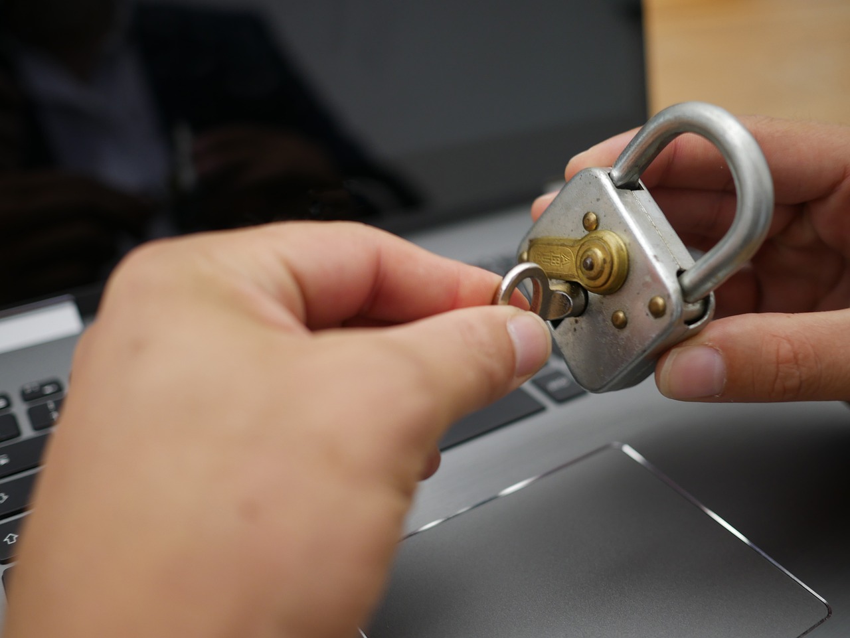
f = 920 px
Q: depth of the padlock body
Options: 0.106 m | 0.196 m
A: 0.196 m
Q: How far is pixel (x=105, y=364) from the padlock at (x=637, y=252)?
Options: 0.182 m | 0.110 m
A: 0.110 m
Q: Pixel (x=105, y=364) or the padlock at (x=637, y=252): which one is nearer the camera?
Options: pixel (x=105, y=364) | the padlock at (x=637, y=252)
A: pixel (x=105, y=364)
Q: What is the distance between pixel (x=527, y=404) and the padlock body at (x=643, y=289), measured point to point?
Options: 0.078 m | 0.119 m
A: 0.078 m
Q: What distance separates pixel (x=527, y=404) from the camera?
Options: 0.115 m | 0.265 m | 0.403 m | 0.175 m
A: 0.265 m
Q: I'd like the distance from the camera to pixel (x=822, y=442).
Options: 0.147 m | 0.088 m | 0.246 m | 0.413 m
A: 0.246 m
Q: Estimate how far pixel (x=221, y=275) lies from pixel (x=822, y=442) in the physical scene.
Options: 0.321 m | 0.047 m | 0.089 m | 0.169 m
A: 0.169 m
